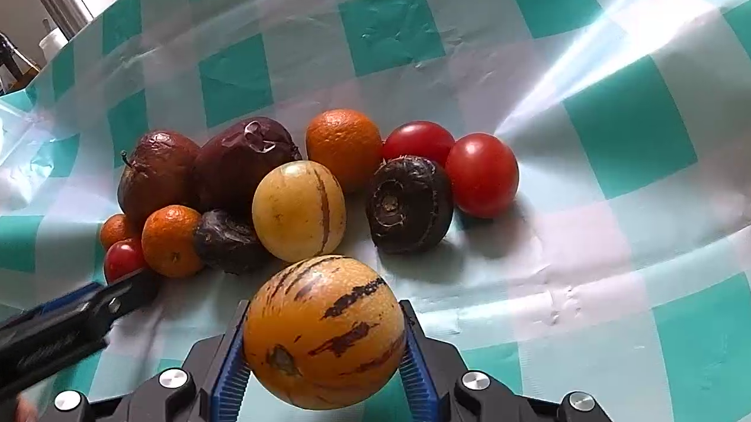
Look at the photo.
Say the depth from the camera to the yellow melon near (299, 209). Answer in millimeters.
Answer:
150 mm or so.
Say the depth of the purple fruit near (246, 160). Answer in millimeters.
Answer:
178 mm or so.
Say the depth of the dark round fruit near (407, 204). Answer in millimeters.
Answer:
148 mm or so.
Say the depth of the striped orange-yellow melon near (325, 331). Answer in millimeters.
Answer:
85 mm or so.
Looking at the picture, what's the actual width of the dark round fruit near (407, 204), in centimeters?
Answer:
The dark round fruit near (407, 204): about 3.8 cm.
